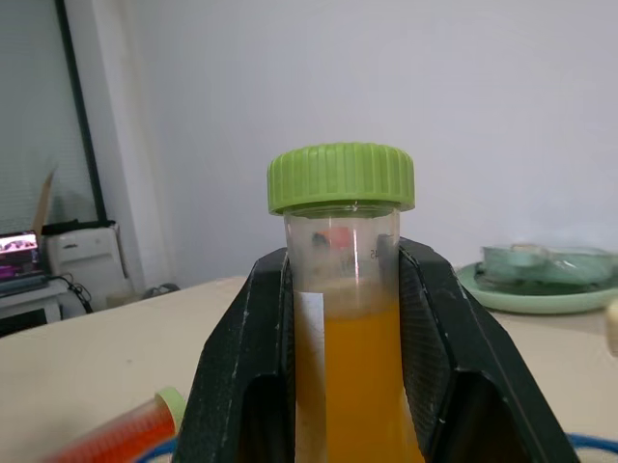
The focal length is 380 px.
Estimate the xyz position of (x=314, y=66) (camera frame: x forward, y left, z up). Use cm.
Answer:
(78.0, -2.2, 33.7)

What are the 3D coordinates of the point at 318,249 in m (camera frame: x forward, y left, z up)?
(0.079, -0.003, -0.004)

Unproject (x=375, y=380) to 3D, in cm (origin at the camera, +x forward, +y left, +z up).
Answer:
(7.7, -1.4, -3.0)

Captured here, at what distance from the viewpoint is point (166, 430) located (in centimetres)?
26.2

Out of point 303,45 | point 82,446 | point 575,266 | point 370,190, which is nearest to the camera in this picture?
point 370,190

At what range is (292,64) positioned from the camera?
2.662 feet

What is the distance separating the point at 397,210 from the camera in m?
0.085

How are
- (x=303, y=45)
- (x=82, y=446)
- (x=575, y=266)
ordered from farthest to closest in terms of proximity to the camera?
1. (x=303, y=45)
2. (x=575, y=266)
3. (x=82, y=446)

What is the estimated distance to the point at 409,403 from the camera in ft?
0.248

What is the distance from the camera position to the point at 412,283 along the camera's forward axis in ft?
0.251

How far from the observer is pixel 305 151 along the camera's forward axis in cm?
7.6

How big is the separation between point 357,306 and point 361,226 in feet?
0.053

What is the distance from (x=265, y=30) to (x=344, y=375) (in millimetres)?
909

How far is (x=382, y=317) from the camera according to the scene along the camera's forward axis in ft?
0.258

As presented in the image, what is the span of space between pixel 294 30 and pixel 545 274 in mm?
670

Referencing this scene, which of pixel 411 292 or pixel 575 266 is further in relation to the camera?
pixel 575 266

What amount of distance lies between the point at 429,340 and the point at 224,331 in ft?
0.115

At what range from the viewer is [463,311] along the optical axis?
0.065 m

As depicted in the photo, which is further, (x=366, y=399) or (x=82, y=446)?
(x=82, y=446)

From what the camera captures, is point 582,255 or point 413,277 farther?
point 582,255

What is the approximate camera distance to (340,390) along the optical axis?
7.6 cm

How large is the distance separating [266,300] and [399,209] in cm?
3.6
